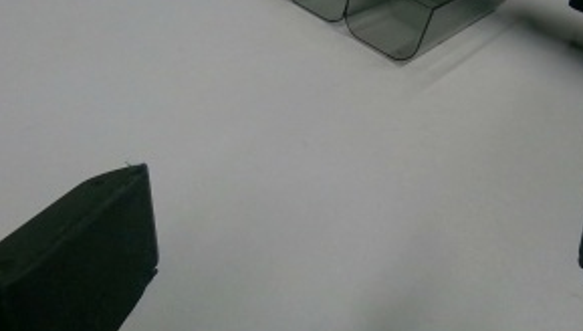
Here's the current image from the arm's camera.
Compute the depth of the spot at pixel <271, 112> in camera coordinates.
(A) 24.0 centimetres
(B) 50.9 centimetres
(A) 24.0 centimetres
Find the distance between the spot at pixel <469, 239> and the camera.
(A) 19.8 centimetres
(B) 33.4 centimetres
(A) 19.8 centimetres
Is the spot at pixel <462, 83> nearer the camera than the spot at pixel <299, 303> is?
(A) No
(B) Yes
(A) No
